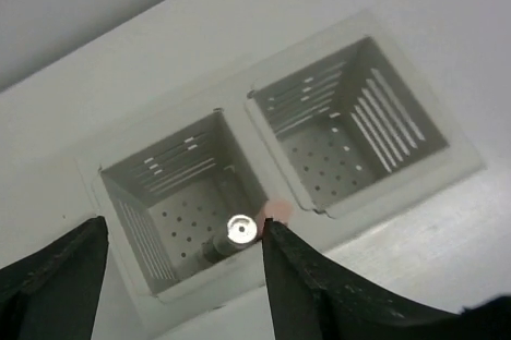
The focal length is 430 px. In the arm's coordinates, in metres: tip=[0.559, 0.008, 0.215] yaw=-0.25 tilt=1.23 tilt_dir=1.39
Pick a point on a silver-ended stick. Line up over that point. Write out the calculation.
Silver-ended stick: pixel (240, 231)
Going straight down, the gripper lands at: (215, 258)
Error right in the image ≈ 0.014 m
Error up in the image ≈ 0.011 m
Image right, in the arm's axes = (cos(yaw), sin(yaw)) = (cos(-0.25), sin(-0.25)) = (0.969, -0.247)
Image up, in the arm's axes = (-sin(yaw), cos(yaw)) = (0.247, 0.969)
Move = error right * image right + error up * image up = 0.014 * (0.969, -0.247) + 0.011 * (0.247, 0.969) = (0.016, 0.007) m
Goal = tip + move = (0.559, 0.008) + (0.016, 0.007) = (0.575, 0.015) m
Length of the move = sqrt(0.016^2 + 0.007^2) = 0.017 m
Lined up to begin with (within 0.02 m)? 0.017 < 0.02, so yes
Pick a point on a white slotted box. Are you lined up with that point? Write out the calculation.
White slotted box: pixel (178, 289)
Going straight down, the gripper lands at: (215, 258)
Error right in the image ≈ -0.018 m
Error up in the image ≈ -0.015 m
Image right, in the arm's axes = (cos(yaw), sin(yaw)) = (cos(-0.25), sin(-0.25)) = (0.969, -0.247)
Image up, in the arm's axes = (-sin(yaw), cos(yaw)) = (0.247, 0.969)
Move = error right * image right + error up * image up = -0.018 * (0.969, -0.247) + (-0.015) * (0.247, 0.969) = (-0.021, -0.010) m
Goal = tip + move = (0.559, 0.008) + (-0.021, -0.010) = (0.538, -0.002) m
Length of the move = sqrt((-0.021)^2 + (-0.010)^2) = 0.023 m
Lined up (within 0.02 m)? 0.023 >= 0.02, so no
